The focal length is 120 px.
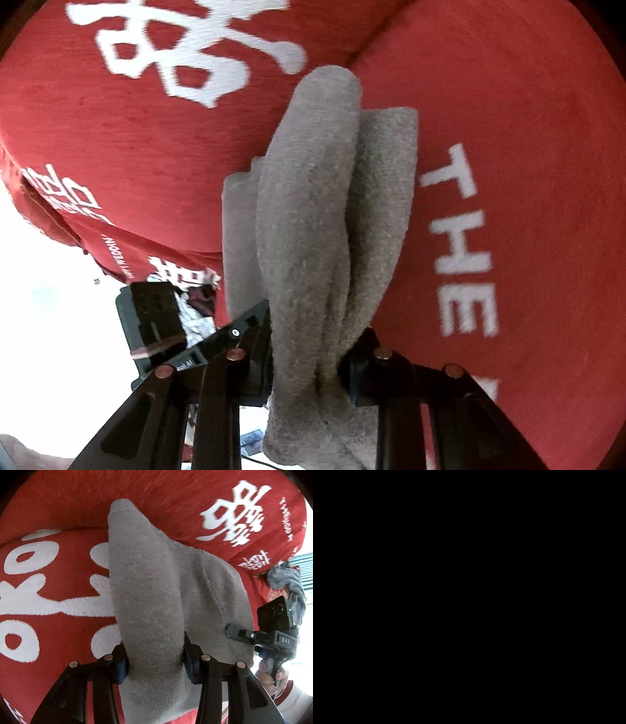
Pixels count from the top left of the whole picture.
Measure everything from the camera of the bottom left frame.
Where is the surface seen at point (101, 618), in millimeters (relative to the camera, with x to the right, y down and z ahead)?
(-72, 20, 145)

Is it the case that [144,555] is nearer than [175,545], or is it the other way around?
[144,555]

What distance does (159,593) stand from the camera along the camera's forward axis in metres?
0.088

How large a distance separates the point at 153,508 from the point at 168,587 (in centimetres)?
12.4

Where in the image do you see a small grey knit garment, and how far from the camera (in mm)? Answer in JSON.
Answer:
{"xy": [156, 597], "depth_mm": 86}

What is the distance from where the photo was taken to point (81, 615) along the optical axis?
0.438 feet

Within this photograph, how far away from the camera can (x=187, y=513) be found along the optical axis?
0.142 m

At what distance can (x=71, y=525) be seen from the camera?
13.1 centimetres

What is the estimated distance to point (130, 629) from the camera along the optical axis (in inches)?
3.24

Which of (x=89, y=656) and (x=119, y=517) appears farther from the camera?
(x=89, y=656)

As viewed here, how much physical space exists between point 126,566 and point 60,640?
12.6 cm

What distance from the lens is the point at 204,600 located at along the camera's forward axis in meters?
0.163

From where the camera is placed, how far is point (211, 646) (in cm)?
14.5

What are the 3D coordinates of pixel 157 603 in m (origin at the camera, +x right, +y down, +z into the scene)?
(0.000, 0.000, 0.085)

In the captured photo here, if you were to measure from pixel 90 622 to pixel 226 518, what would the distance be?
27.2cm

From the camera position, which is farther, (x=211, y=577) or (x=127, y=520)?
(x=211, y=577)

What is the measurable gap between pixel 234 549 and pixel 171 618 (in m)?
0.321

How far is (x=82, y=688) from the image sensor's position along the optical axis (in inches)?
2.10
